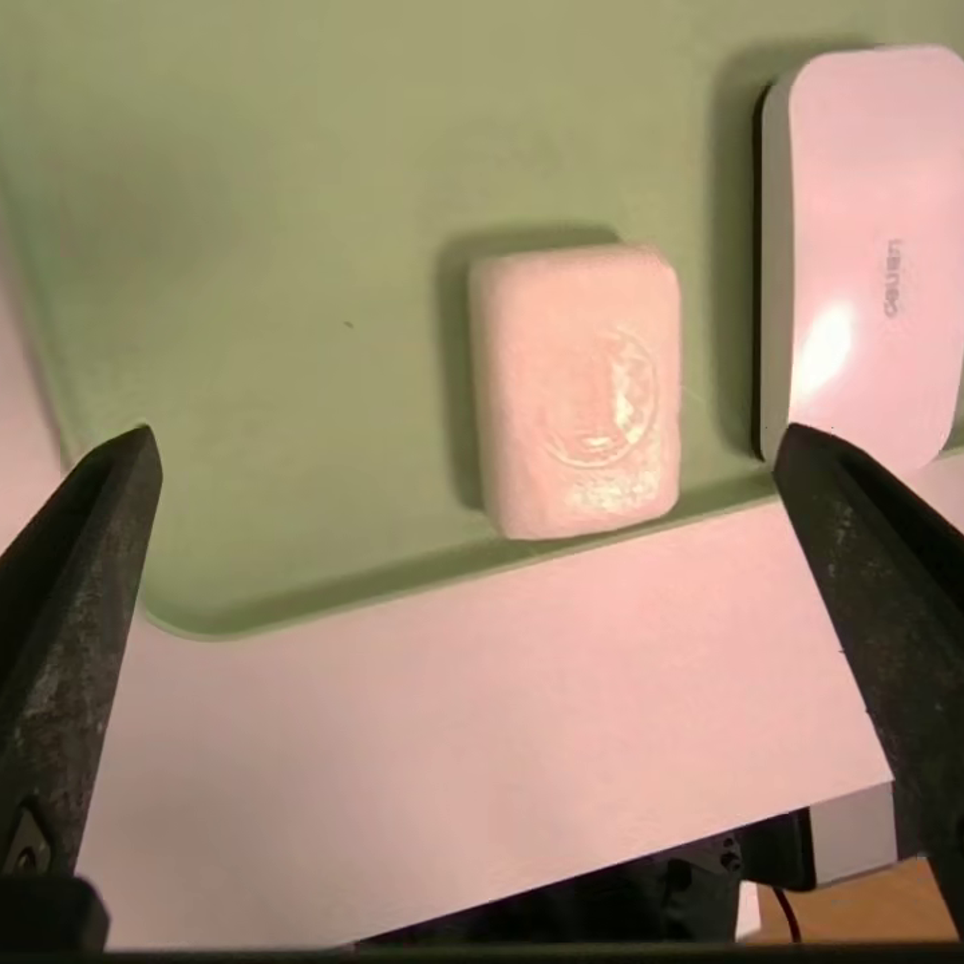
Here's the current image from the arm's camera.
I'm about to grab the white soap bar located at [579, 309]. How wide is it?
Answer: Measured across, the white soap bar located at [579, 309] comes to 6.1 cm.
